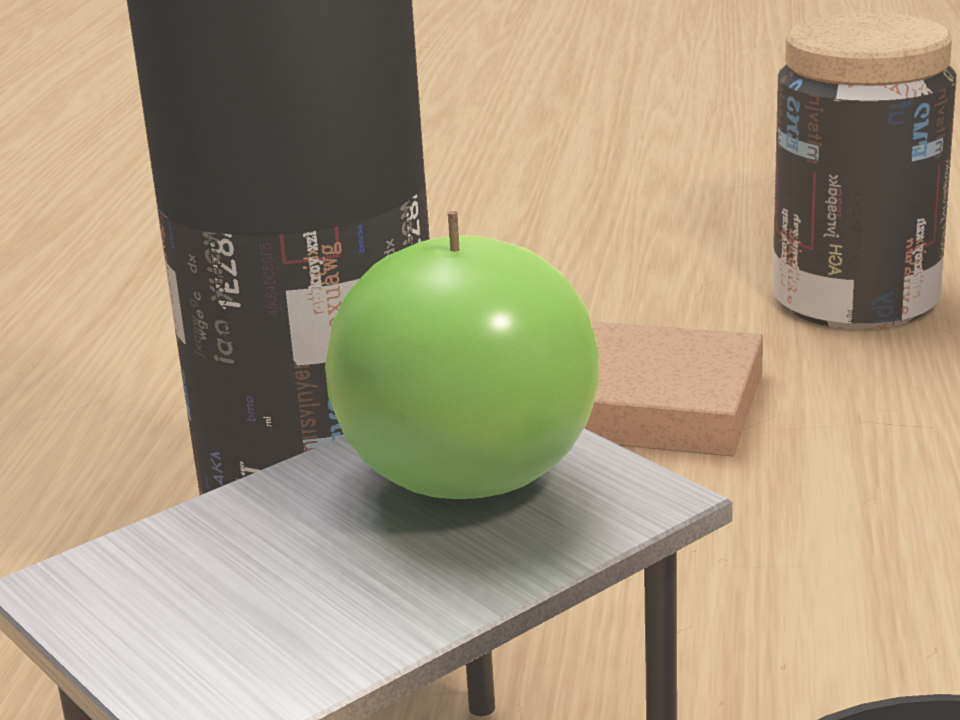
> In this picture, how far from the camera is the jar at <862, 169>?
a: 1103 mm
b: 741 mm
b
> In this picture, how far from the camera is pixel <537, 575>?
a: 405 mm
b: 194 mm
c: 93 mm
a
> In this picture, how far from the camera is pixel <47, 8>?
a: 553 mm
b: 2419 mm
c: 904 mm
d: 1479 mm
d
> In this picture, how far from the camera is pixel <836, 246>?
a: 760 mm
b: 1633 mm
a
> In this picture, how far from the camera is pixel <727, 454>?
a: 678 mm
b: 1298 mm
a
